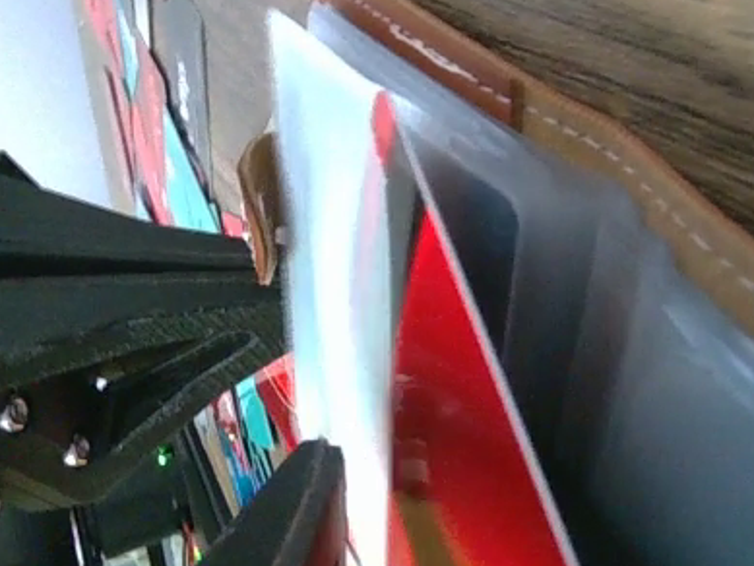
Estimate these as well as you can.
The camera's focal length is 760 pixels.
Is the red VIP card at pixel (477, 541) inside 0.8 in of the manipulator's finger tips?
yes
